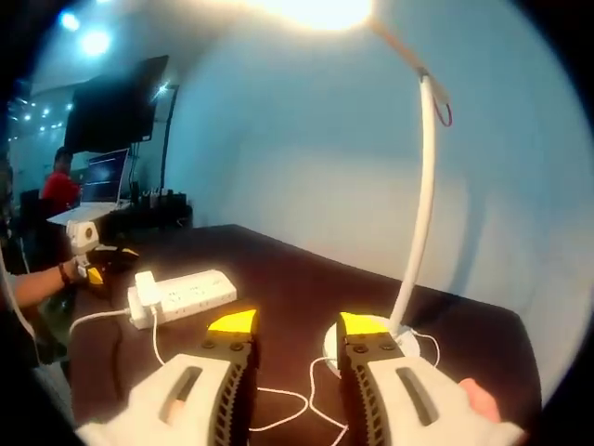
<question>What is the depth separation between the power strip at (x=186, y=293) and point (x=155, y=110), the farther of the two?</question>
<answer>19.3 centimetres</answer>
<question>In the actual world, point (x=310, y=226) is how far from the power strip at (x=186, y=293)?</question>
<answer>45.4 centimetres</answer>
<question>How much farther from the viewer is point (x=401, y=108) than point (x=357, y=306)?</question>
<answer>6.9 centimetres</answer>
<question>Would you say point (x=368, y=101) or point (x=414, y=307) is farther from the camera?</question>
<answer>Point (x=368, y=101)</answer>
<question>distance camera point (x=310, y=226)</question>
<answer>65.4 centimetres</answer>
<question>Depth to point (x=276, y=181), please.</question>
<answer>73.5 centimetres</answer>
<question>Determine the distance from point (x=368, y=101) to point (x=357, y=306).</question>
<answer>54.7 centimetres</answer>
